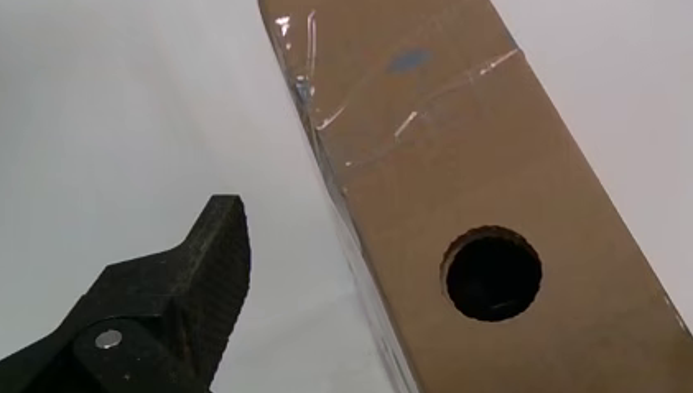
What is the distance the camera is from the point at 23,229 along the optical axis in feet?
1.461

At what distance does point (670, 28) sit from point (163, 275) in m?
0.411

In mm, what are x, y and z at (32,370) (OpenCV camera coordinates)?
(-41, 23, 101)

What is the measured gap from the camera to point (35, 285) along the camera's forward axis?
42.9 centimetres

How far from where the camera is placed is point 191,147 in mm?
450

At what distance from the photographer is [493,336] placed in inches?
5.31

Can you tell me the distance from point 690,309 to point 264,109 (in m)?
0.274

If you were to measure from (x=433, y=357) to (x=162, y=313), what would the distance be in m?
0.053

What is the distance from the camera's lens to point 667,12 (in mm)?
439

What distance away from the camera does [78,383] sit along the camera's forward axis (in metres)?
0.105

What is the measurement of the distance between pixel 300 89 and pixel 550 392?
8.6cm

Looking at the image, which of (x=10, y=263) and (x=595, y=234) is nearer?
(x=595, y=234)

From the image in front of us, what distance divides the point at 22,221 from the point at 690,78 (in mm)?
411

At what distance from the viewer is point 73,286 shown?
425mm

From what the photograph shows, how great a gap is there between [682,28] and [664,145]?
87 mm

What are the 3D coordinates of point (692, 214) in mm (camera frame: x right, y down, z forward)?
(195, 10, 384)

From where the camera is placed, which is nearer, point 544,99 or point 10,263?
point 544,99

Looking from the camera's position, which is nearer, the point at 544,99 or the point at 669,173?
the point at 544,99

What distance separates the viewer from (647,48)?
431 millimetres

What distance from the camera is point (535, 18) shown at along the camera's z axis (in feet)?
1.483

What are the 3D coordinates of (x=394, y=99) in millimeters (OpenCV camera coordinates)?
(11, -22, 161)
